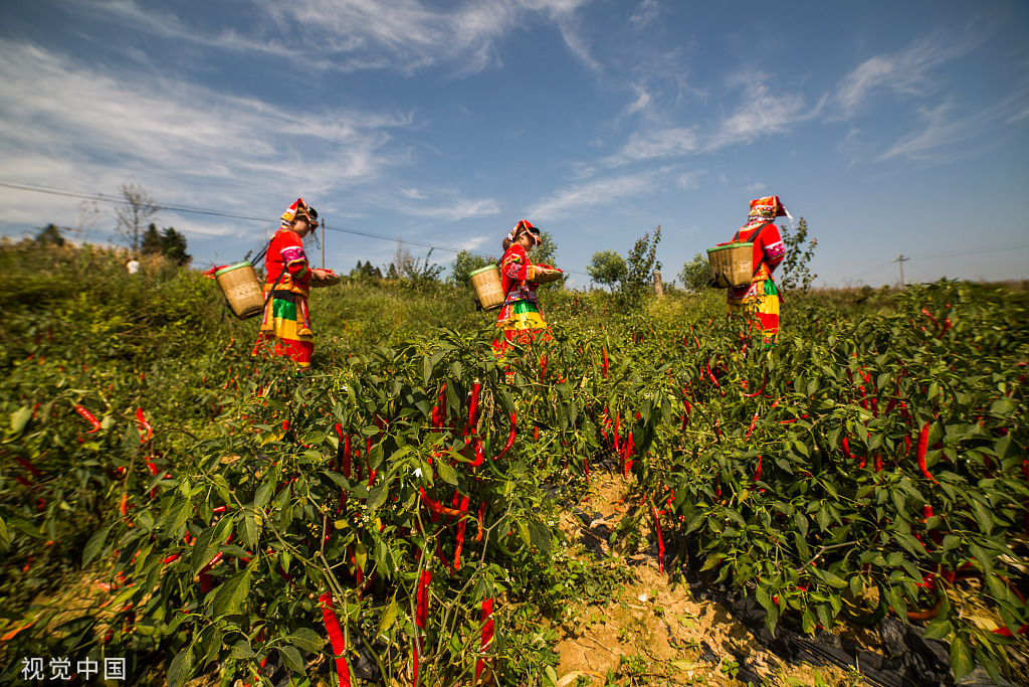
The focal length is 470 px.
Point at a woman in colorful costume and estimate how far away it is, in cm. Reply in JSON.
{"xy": [289, 287], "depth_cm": 387.1}
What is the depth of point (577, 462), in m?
2.440
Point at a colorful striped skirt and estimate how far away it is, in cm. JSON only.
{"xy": [288, 328], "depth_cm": 387.4}
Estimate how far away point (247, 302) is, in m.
3.787
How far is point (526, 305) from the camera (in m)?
3.676
